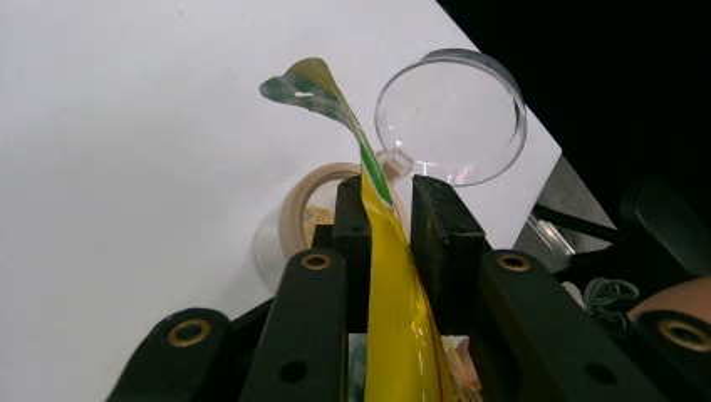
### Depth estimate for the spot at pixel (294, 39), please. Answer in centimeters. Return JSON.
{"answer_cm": 34.1}

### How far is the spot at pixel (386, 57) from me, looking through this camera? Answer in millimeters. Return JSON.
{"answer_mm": 386}

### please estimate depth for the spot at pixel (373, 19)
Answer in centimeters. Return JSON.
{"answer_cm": 39.4}

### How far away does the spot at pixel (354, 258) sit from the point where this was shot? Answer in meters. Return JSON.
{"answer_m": 0.084}

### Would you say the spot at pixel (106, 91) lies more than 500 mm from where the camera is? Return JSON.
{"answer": false}

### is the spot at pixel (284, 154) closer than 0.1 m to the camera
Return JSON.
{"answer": false}

